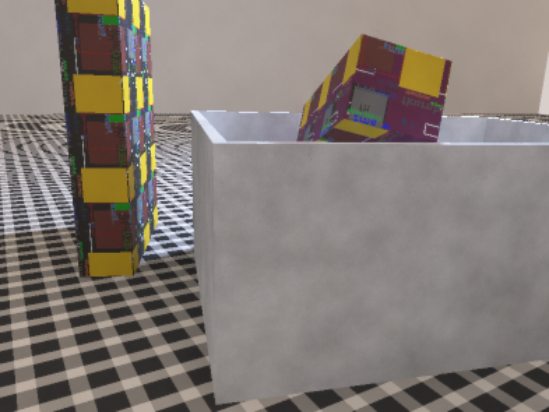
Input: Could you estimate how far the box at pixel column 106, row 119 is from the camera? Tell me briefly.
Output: 459mm or so.
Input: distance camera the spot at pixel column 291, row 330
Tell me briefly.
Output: Roughly 302mm.
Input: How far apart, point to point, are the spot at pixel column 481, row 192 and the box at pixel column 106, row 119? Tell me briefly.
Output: Estimated: 346mm.
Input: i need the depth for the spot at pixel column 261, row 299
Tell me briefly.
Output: Depth: 292mm.
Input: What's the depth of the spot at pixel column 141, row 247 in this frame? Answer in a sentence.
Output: The camera is 553mm from the spot at pixel column 141, row 247.
